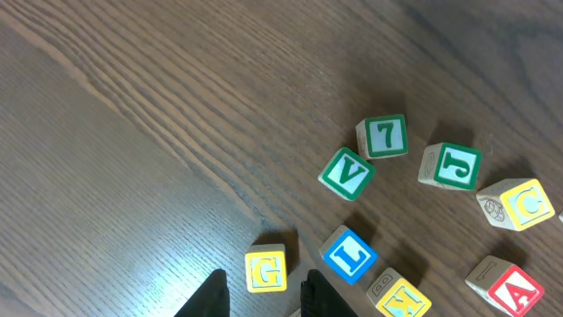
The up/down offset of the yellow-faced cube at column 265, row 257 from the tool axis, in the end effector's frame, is 3.5 in down.
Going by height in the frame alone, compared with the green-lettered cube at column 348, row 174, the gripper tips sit lower.
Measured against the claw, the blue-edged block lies right.
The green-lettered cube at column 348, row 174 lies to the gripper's right.
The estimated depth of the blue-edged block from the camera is 9.2 in.
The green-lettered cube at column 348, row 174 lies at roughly 9.3 in from the camera.
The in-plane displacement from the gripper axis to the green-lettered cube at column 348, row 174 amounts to 2.5 in right and 1.2 in down.
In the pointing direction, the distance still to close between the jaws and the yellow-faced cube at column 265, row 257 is 4.6 in.
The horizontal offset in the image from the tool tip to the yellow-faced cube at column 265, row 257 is 0.1 in right.
